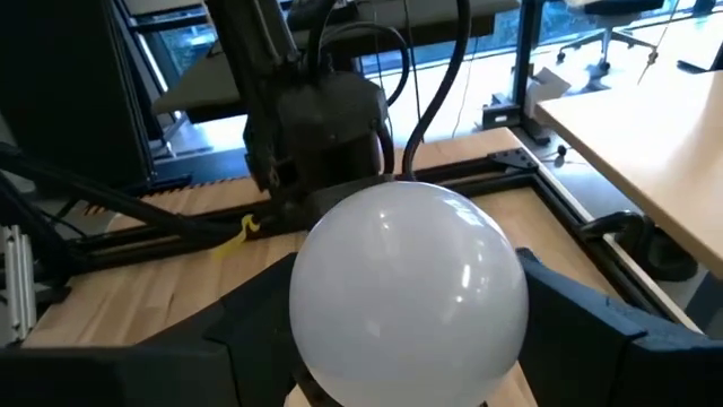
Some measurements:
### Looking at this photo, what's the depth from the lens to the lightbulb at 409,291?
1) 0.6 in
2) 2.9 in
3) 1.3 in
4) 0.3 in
2

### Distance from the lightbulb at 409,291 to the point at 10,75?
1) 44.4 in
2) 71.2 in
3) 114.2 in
3

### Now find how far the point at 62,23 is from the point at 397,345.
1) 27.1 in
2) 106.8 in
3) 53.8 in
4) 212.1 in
2

